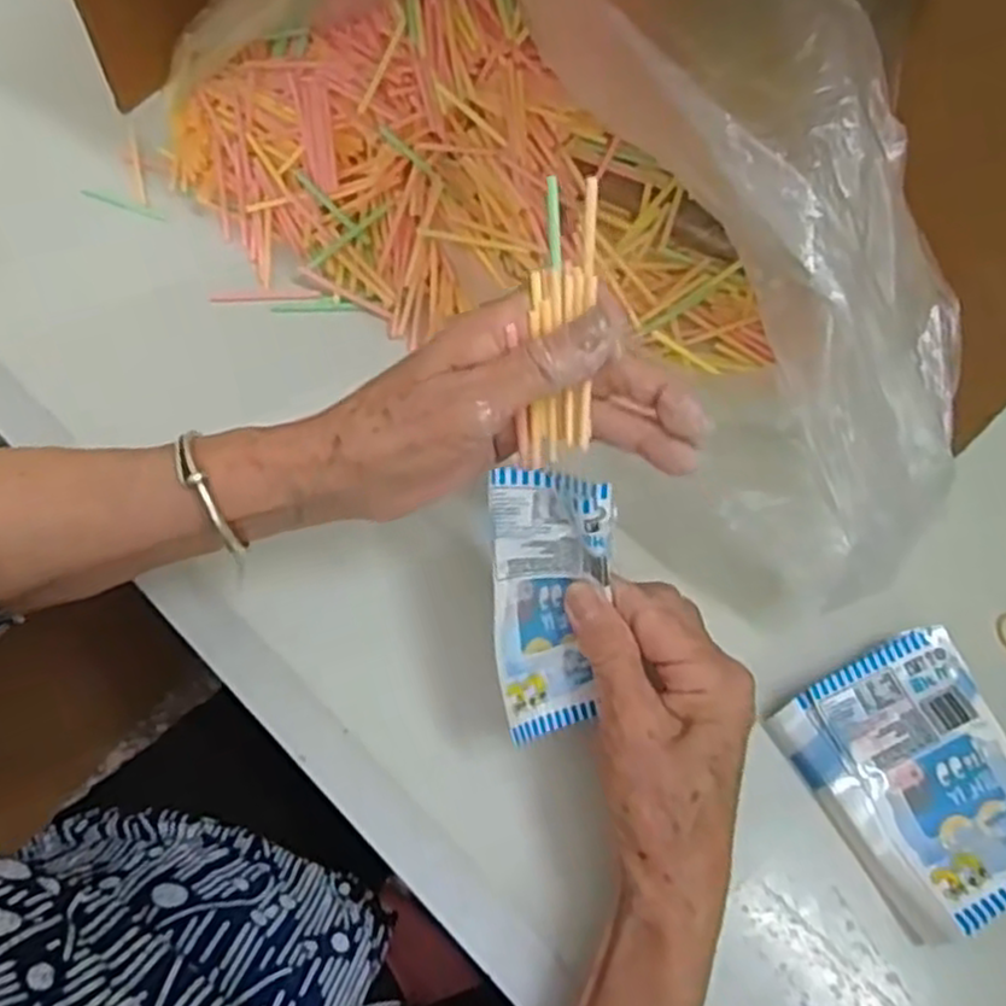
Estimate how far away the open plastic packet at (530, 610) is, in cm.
34.0
